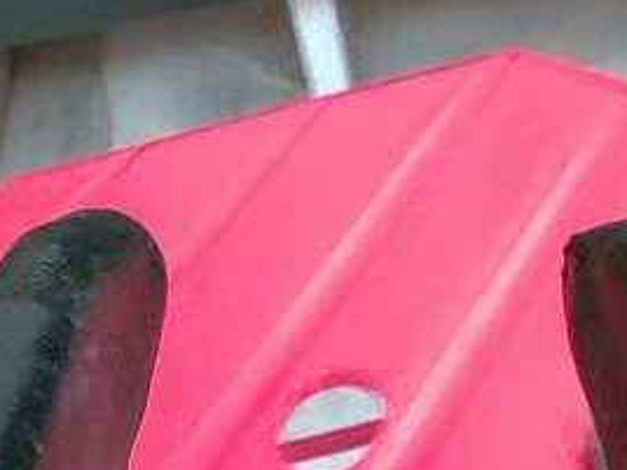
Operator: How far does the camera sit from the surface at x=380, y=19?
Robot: It's about 101.9 cm away.
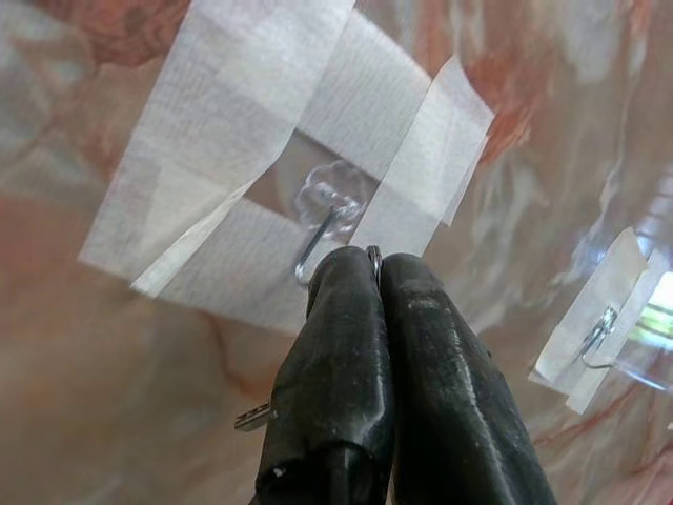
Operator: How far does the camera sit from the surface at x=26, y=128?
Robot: It's about 8.6 cm away.
